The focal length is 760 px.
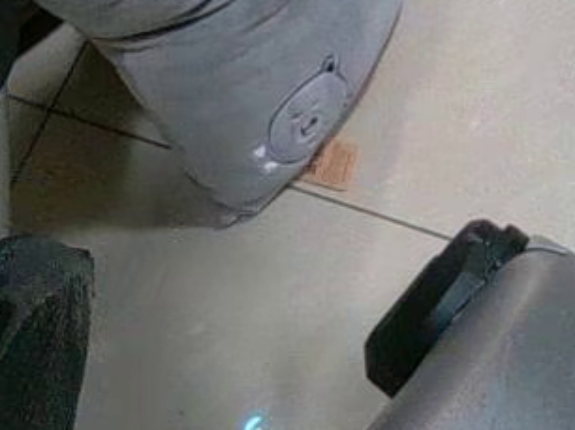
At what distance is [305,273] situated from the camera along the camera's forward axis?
2.038 ft

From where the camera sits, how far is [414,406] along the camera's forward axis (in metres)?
0.159

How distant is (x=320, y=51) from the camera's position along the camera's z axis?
55.3 centimetres

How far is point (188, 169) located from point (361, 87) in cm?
17.2

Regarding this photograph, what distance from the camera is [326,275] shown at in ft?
2.035

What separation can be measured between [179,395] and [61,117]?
0.262 meters

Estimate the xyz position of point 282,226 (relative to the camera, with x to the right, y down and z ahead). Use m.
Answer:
(-0.005, 0.010, 0.633)

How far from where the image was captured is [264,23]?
497mm

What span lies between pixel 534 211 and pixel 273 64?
0.250 m

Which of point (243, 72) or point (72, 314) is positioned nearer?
point (72, 314)

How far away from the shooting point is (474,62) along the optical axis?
0.665m

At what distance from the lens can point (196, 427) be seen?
0.584 metres

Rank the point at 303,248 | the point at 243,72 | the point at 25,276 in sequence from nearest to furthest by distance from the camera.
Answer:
the point at 25,276
the point at 243,72
the point at 303,248

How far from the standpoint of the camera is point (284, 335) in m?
0.607

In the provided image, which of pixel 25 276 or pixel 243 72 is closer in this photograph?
pixel 25 276

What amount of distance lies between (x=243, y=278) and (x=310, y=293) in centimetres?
5.6

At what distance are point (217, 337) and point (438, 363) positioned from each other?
1.468 ft

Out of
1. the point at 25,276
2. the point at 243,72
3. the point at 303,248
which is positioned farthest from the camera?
the point at 303,248

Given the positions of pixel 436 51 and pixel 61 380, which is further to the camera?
pixel 436 51

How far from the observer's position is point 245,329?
610 millimetres

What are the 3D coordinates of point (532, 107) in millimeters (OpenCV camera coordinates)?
(206, -90, 649)

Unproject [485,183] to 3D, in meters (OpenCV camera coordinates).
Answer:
(0.162, -0.025, 0.632)
